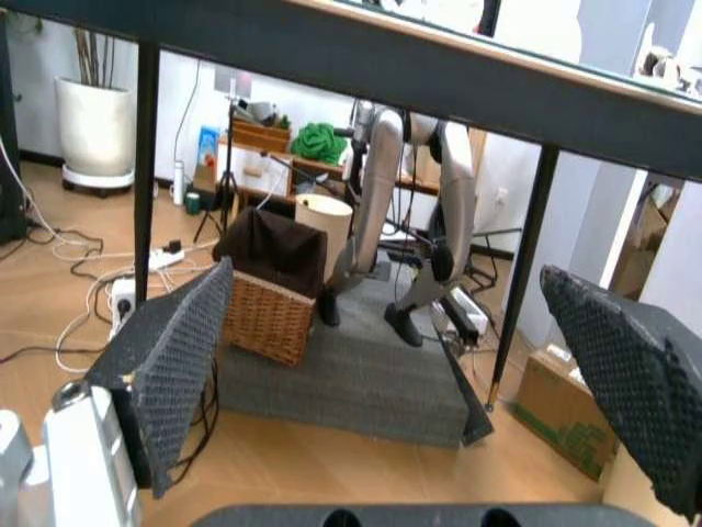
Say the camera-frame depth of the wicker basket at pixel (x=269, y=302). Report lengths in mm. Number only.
1044
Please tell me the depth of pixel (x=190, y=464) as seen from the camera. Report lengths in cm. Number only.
89.7
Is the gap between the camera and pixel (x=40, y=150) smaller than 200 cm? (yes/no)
no
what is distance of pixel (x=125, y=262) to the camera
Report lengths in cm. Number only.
163.9
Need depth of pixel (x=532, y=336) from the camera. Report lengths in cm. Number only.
186.0
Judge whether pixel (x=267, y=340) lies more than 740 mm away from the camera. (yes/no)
yes
